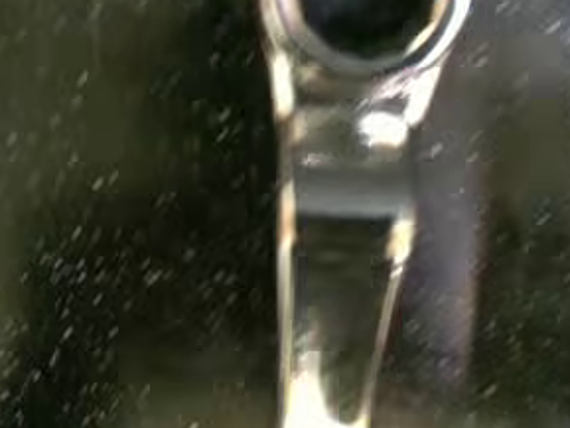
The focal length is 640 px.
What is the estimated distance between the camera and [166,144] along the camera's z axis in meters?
0.083

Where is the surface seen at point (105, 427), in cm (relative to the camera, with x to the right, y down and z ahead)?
(-2.7, 3.2, 9.4)

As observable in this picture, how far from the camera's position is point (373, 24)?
78 millimetres

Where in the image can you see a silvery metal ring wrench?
(356, 206)

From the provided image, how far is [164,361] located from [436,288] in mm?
40

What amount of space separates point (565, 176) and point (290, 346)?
43 mm

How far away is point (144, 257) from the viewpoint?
8.7 cm

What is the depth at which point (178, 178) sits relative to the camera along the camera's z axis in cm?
8.4

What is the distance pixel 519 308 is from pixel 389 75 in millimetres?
37

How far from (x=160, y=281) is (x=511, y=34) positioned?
0.055 metres

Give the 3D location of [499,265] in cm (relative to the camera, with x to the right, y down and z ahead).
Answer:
(2.9, 0.7, 8.7)

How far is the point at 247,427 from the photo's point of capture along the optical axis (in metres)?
0.093

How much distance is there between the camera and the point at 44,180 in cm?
8.5

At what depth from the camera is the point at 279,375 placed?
0.297 ft

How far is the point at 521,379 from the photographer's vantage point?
91mm
